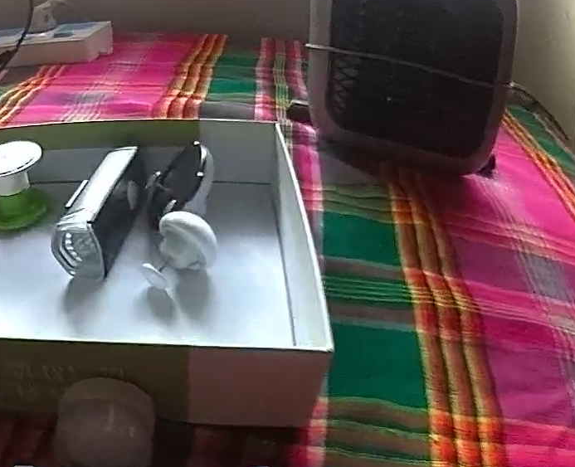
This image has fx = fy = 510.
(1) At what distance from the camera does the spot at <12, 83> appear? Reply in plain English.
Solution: Approximately 38.3 cm.
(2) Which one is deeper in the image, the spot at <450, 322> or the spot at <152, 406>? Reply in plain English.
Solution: The spot at <450, 322> sits farther back.
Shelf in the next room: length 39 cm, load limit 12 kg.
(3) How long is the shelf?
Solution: 39 cm
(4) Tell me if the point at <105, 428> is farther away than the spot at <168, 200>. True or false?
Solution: False.
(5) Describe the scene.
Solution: An open, shallow box with a pale interior holds a few small items, including a silver and black device and a white object with a green base. Behind it stands a grey-framed appliance with a dark mesh front. Everything sits on a bright plaid cloth in pink, green, orange and yellow.
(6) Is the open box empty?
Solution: No, it holds several items.
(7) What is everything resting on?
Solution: A colourful plaid cloth.
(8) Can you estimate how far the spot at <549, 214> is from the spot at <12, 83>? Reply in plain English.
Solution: My estimate is 42.0 cm.
